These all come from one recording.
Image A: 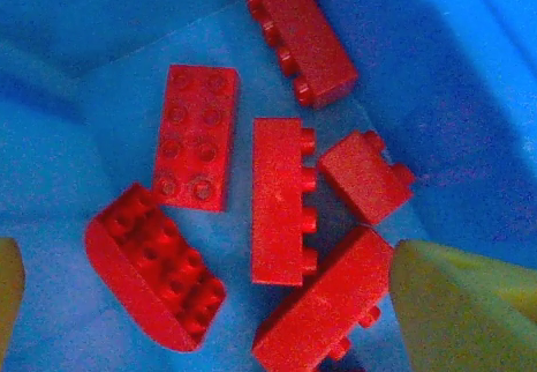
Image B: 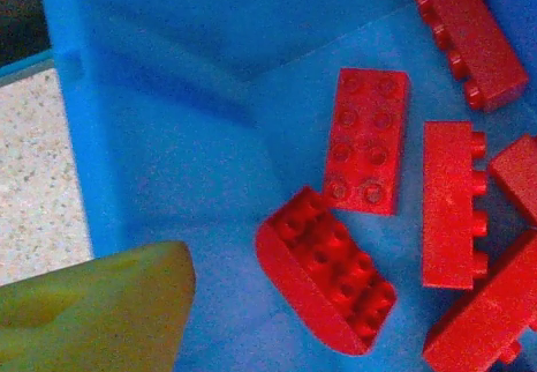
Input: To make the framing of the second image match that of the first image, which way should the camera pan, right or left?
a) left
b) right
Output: b
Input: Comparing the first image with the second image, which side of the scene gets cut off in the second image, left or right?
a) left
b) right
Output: b
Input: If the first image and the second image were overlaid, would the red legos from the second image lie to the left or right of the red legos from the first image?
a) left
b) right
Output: b
